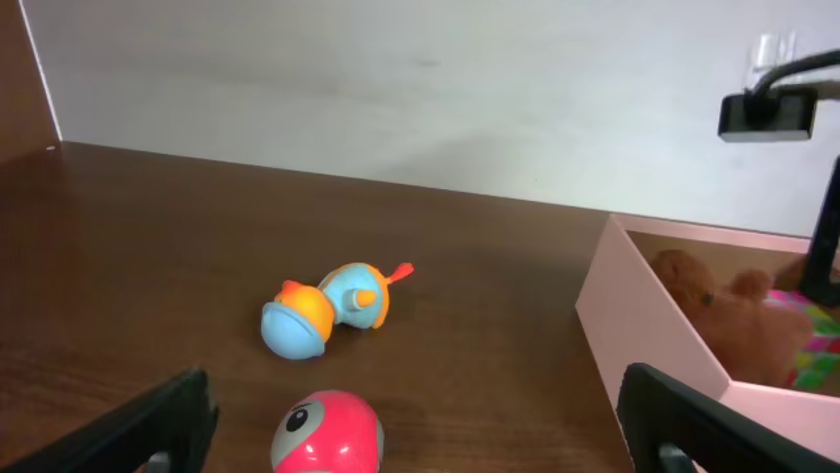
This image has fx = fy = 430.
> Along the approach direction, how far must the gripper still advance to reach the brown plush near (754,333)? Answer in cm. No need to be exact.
I'd say 17 cm.
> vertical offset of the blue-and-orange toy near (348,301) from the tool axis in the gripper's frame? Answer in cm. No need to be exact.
Move 12 cm down.
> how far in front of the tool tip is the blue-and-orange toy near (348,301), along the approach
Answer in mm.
The blue-and-orange toy near (348,301): 203 mm.
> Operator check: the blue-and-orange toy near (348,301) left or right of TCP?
Confirmed: left.
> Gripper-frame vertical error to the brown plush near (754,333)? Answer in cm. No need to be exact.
It's 12 cm down.
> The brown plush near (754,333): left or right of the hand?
It's right for the brown plush near (754,333).
